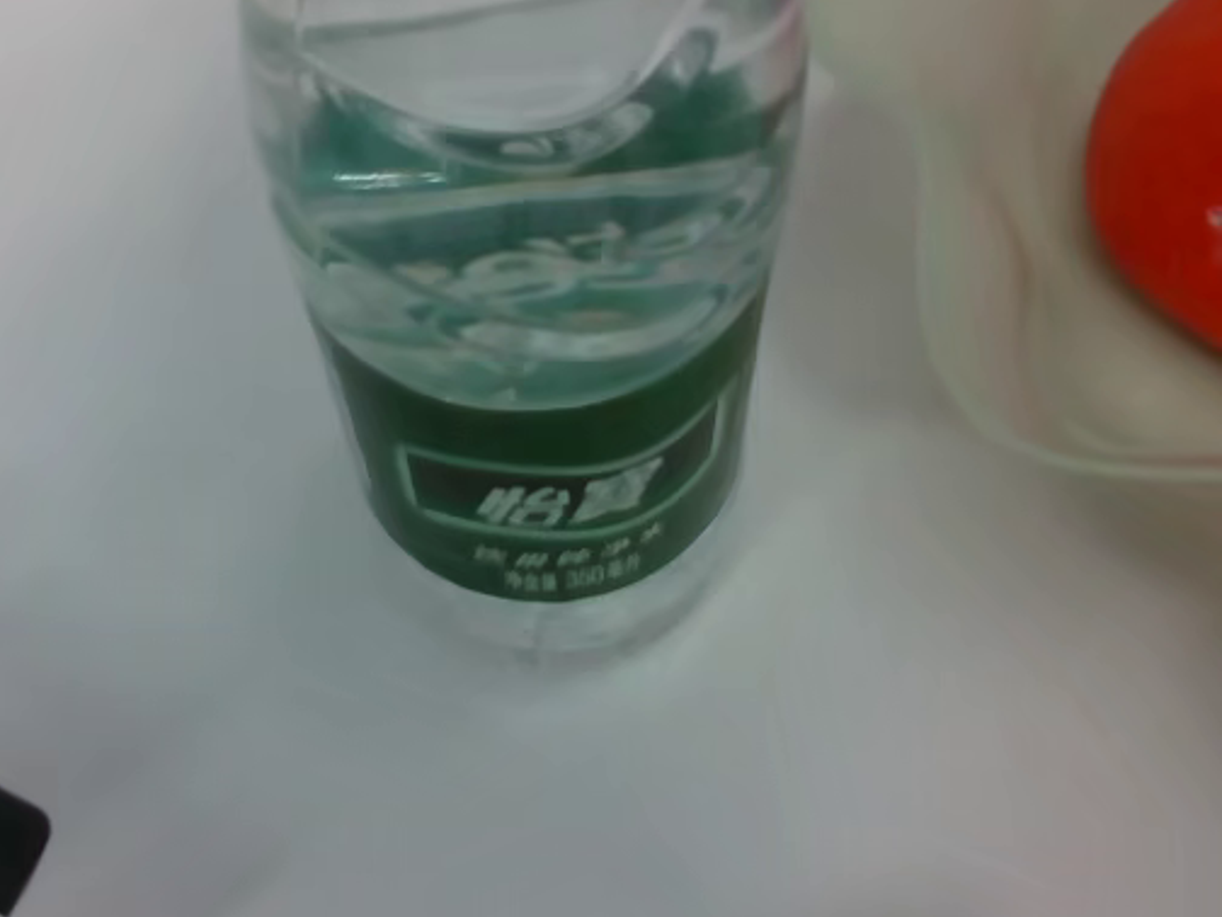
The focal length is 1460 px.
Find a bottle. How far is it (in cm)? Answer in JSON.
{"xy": [524, 333], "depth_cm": 15.5}
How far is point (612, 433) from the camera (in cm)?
17.1
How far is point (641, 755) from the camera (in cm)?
22.8
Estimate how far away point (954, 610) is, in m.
0.235
